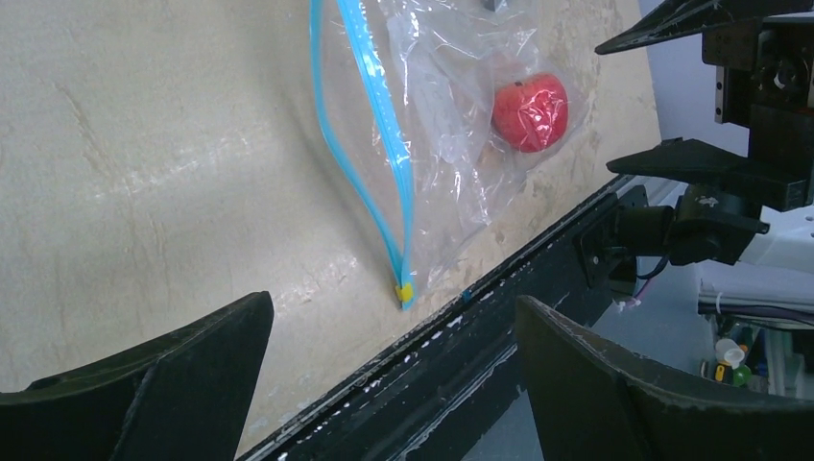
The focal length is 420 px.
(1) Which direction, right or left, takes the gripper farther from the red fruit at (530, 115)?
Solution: left
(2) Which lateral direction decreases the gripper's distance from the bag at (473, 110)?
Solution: right
